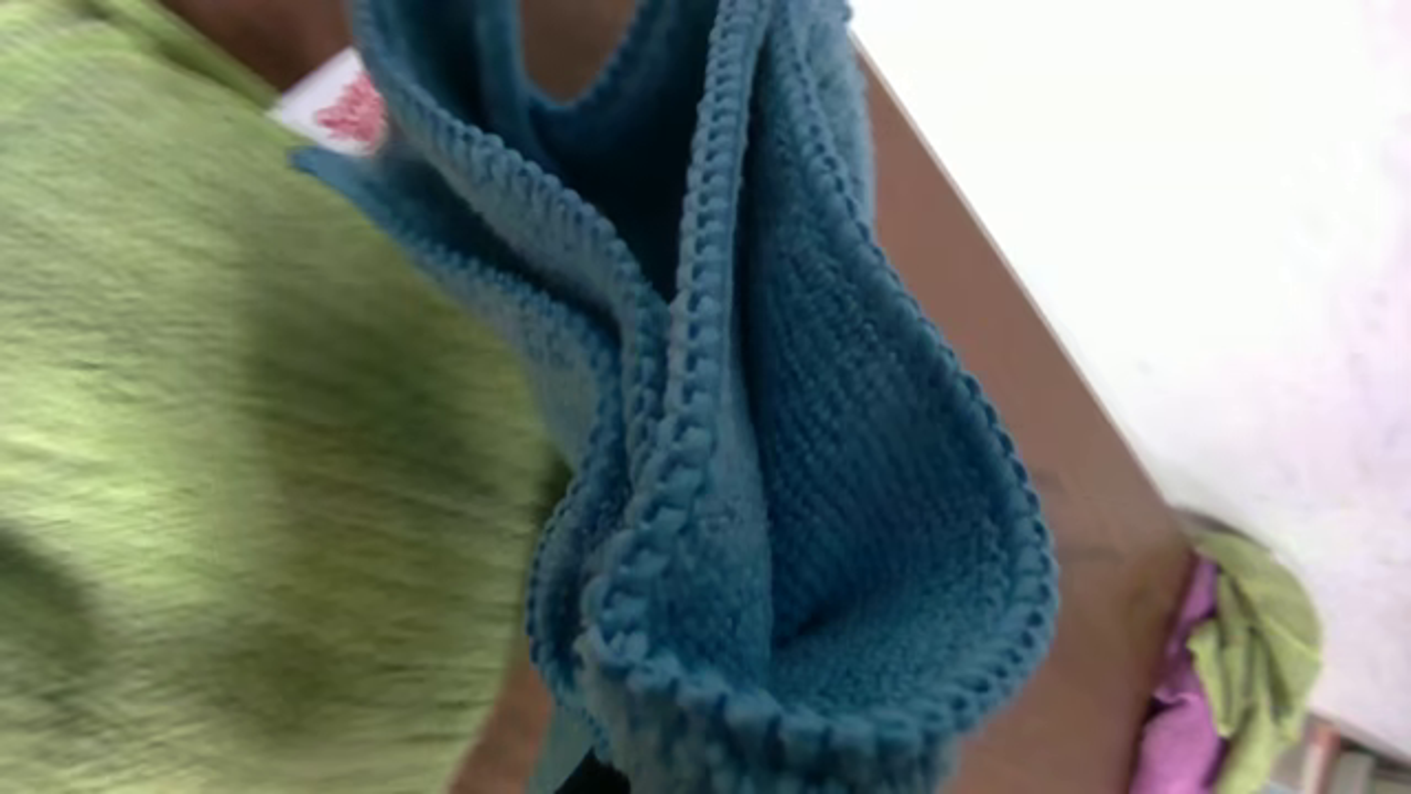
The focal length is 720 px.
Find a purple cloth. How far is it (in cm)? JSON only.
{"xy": [1182, 746], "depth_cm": 54.1}
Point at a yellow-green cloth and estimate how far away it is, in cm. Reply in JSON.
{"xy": [1257, 647], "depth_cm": 55.1}
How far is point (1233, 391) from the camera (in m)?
0.42
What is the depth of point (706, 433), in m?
0.06
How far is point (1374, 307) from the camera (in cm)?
32.9
